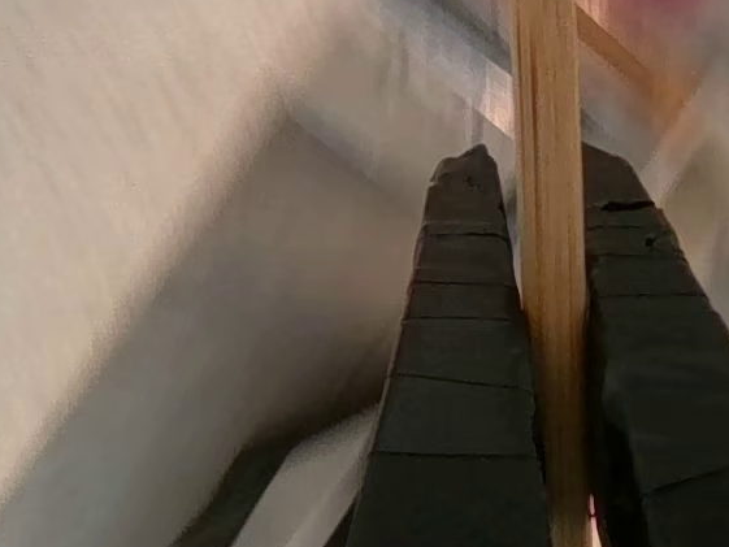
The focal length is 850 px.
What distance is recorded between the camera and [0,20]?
0.229 meters

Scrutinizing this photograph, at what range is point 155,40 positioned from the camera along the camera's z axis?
23.6 centimetres

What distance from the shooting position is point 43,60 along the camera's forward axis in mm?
232

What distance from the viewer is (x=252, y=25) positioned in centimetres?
23.9

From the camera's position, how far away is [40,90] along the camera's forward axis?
0.766 feet

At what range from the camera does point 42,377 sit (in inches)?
9.79

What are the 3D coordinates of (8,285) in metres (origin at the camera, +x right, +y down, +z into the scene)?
(-0.096, 0.003, 0.242)

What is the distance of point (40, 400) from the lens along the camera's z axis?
9.85 inches

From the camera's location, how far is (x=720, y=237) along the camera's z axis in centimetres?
60.2

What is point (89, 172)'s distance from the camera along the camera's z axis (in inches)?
9.44
